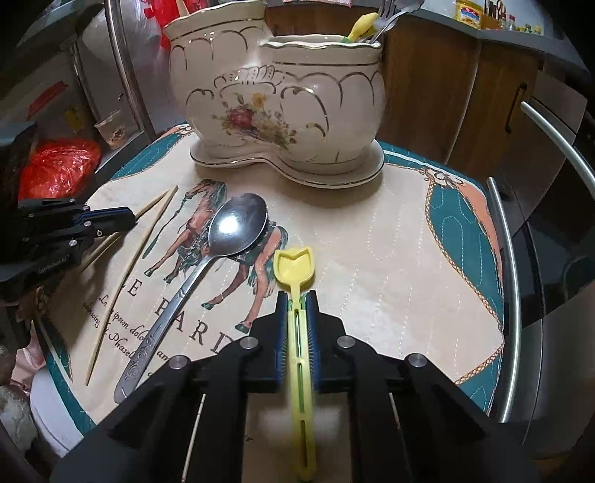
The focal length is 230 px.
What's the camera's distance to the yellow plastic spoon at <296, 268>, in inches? It's 5 inches away.
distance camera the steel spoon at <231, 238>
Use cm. Approximately 15 centimetres.
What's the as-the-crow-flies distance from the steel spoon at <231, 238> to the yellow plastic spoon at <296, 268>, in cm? Estimated: 5 centimetres.
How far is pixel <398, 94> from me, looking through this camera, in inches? Maybe 29 inches.
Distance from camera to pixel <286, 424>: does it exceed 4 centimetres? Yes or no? yes
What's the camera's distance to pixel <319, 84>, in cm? 10 centimetres, roughly.
